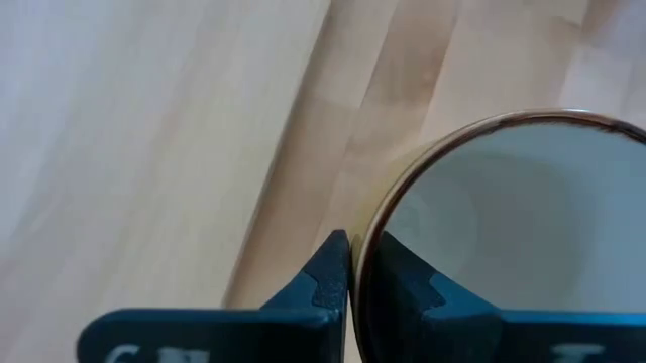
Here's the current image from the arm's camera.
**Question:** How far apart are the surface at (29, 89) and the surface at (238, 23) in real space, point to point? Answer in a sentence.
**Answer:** A string stretched from the surface at (29, 89) to the surface at (238, 23) would measure 12.7 centimeters.

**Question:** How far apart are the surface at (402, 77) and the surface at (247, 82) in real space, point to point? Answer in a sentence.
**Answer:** A string stretched from the surface at (402, 77) to the surface at (247, 82) would measure 11.6 centimeters.

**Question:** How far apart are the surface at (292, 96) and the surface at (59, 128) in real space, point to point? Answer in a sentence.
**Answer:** A string stretched from the surface at (292, 96) to the surface at (59, 128) would measure 13.7 centimeters.

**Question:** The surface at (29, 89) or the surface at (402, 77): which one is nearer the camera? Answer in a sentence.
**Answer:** Of the surface at (29, 89) and the surface at (402, 77), the one in front from the camera's view is the surface at (29, 89).

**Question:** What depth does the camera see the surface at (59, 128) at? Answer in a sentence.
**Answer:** Seen from the camera, the surface at (59, 128) lies at a depth of 18.8 centimeters.

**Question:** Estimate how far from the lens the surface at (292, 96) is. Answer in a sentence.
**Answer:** Measured from the camera, the surface at (292, 96) is 19.6 centimeters away.

